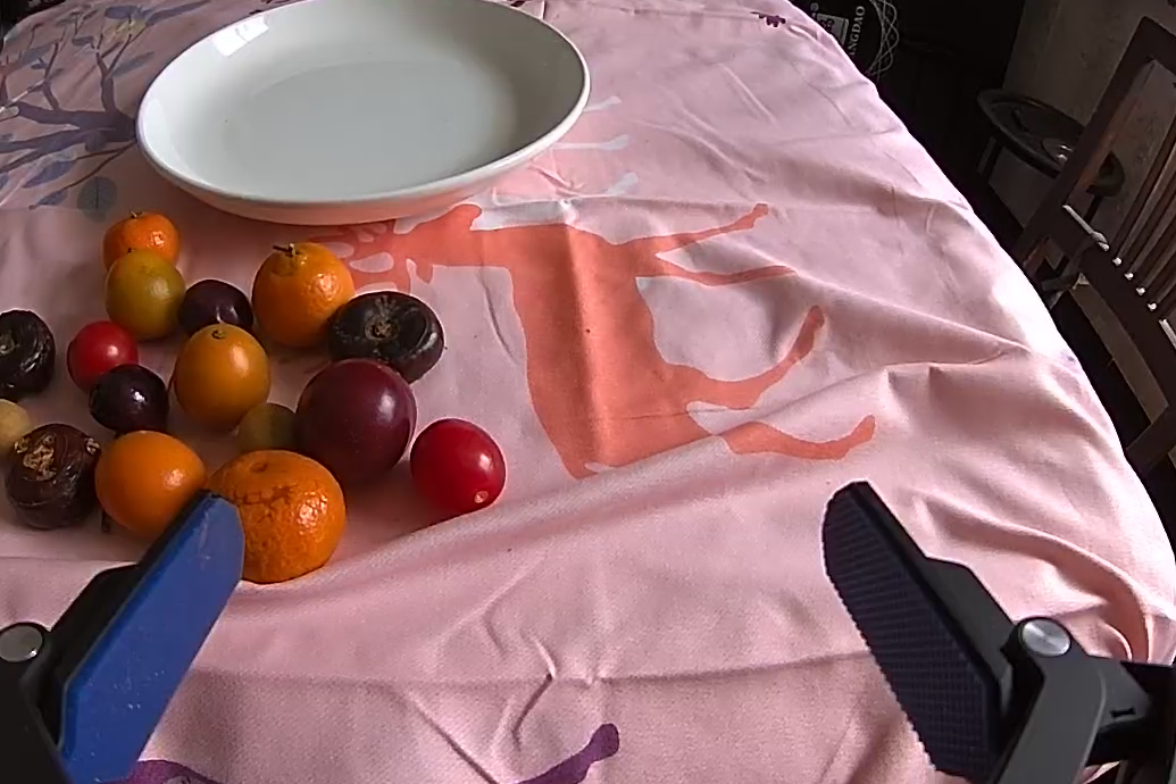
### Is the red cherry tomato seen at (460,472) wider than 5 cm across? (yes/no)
No

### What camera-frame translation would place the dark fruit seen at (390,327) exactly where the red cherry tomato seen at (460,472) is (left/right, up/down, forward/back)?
3.0 cm right, 4.2 cm down and 4.3 cm back

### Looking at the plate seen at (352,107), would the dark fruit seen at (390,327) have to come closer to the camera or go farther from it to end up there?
Farther

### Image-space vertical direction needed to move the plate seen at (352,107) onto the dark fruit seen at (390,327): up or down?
Down

